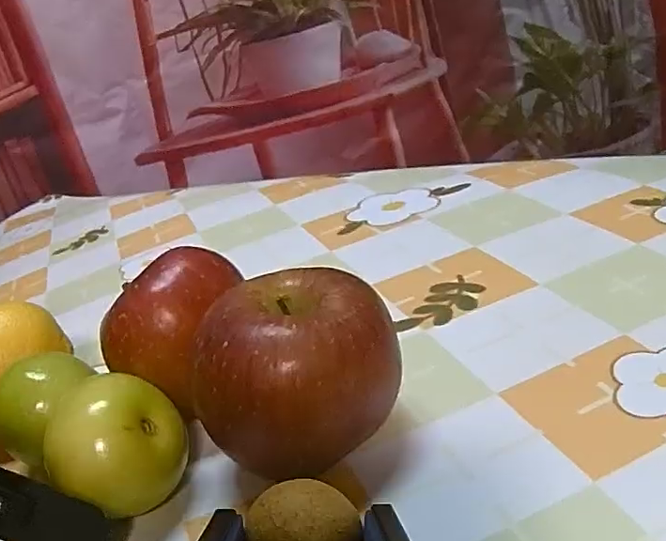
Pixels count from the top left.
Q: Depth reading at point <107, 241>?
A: 19.7 inches.
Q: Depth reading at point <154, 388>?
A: 8.7 inches.
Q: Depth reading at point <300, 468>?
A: 7.9 inches.
